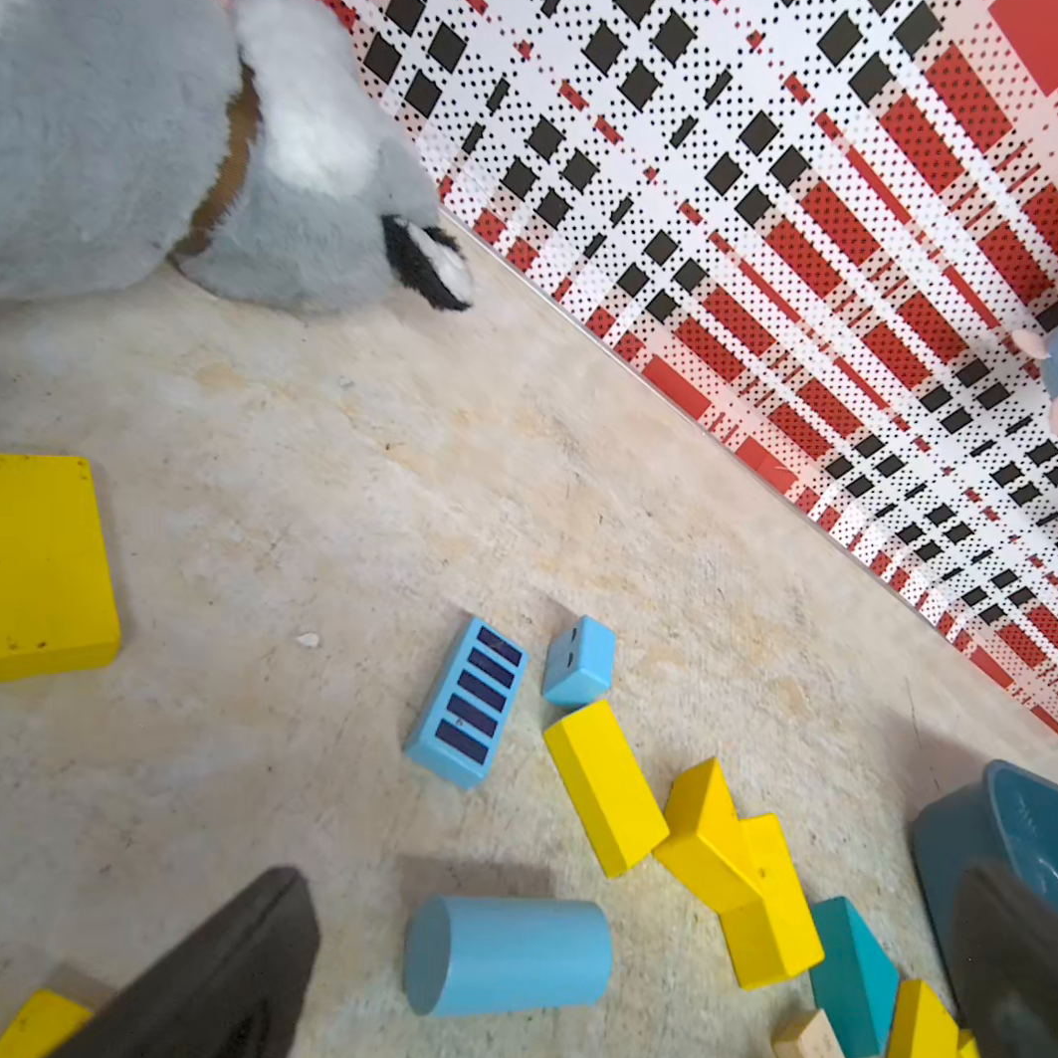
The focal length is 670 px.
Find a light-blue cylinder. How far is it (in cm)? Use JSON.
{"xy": [496, 955], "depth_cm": 19.9}
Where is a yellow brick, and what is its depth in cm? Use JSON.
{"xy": [709, 856], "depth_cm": 28.4}
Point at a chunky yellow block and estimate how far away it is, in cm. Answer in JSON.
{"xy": [38, 590], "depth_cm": 18.3}
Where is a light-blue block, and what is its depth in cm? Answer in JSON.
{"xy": [463, 723], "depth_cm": 24.8}
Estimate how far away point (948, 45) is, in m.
0.419
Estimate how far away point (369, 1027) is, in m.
0.193
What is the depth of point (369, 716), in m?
0.242
